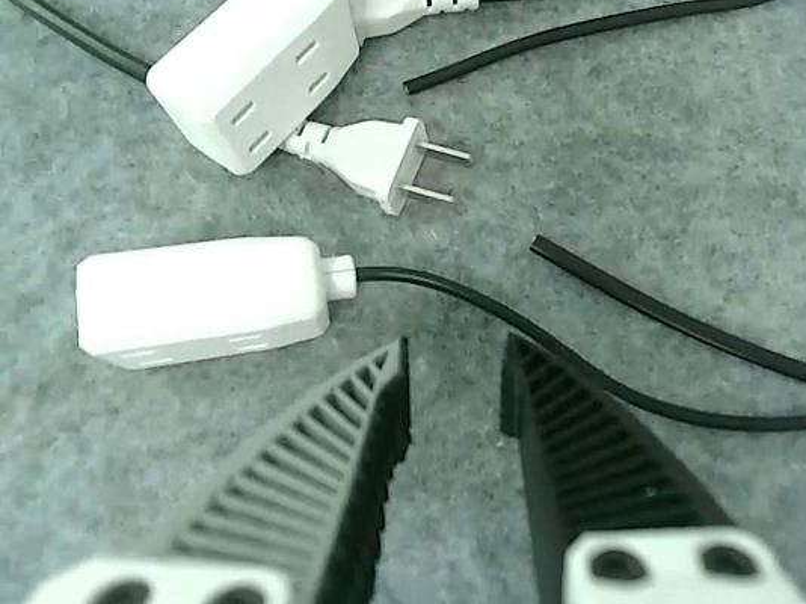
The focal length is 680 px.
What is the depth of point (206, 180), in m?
0.185
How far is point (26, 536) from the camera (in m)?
0.154
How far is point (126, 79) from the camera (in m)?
0.192
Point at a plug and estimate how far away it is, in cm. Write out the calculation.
Position in the image: (378, 157)
Opposite edges: (356, 190), (397, 123)
Size in the image = √((397 - 356)² + (190 - 123)²) = 79 px
Physical size ≈ 2.1 cm
Distance = focal length × physical size / size in the image = 680 × 2.1 / 79 = 18.1 cm
